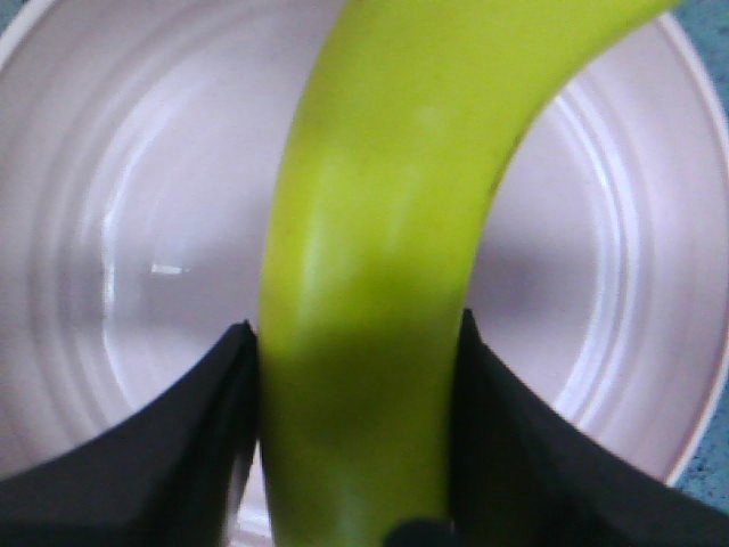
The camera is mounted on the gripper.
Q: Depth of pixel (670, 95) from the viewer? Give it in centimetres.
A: Maybe 13.9 cm.
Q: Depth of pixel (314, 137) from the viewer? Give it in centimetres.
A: Maybe 9.4 cm.
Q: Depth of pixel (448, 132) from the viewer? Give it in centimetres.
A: Maybe 9.2 cm.
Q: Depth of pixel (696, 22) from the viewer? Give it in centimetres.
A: Maybe 16.3 cm.
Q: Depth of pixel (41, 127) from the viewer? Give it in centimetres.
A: Maybe 12.9 cm.
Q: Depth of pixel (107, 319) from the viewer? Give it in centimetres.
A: Maybe 14.8 cm.
